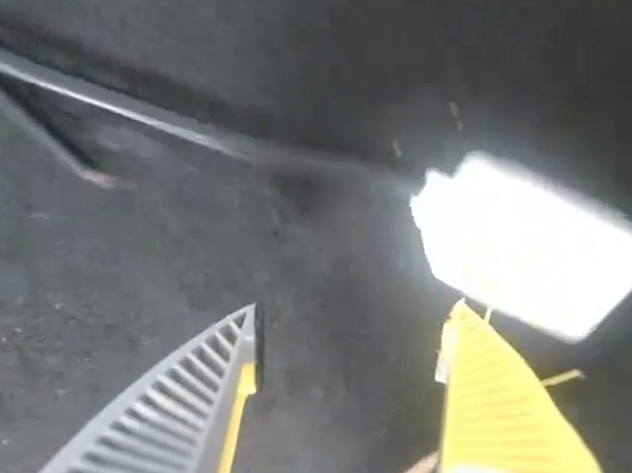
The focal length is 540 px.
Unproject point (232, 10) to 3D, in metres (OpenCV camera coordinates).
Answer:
(-0.019, -0.050, 0.122)

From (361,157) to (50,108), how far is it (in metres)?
0.076

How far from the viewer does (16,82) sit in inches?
4.96

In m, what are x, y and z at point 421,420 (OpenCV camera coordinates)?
(0.036, 0.062, 0.183)

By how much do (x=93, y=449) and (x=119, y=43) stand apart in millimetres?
87

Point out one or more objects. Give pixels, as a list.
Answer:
- black cord (127, 112)
- blurred outlet block (533, 260)

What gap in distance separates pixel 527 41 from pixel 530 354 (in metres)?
0.096

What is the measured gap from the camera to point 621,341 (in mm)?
171

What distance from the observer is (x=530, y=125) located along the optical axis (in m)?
0.139

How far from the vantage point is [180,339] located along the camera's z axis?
6.40 inches

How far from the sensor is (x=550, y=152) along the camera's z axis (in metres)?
0.142

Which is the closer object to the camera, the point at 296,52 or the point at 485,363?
the point at 485,363

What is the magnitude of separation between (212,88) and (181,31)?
1.4 cm

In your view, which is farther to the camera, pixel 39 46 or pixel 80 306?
pixel 80 306

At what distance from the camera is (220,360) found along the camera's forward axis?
0.107m

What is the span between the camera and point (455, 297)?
0.162 meters

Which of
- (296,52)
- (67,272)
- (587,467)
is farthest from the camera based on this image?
(67,272)

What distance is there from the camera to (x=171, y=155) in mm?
136
